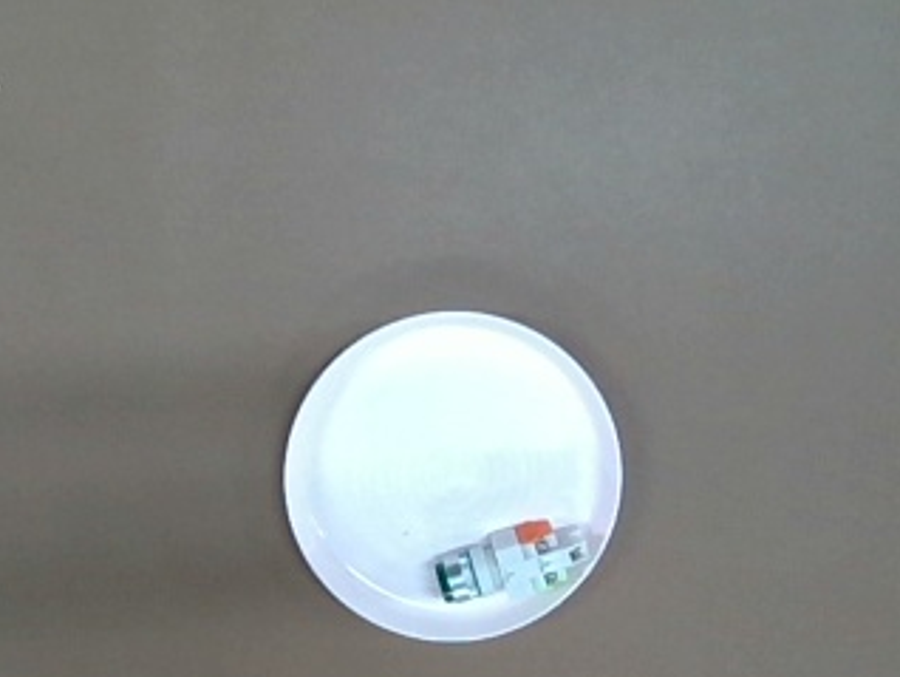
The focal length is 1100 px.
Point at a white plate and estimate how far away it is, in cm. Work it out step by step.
Position in the image: (451, 429)
Edges: (284, 477), (621, 477)
Span in the image = 621 - 284 = 337 px
Actual span ~ 18.6 cm
Depth = focal length * actual span / span in the image = 1100 * 18.6 / 337 = 60.7 cm
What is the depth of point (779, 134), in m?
0.57
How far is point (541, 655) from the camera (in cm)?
64.3
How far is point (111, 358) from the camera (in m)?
0.61
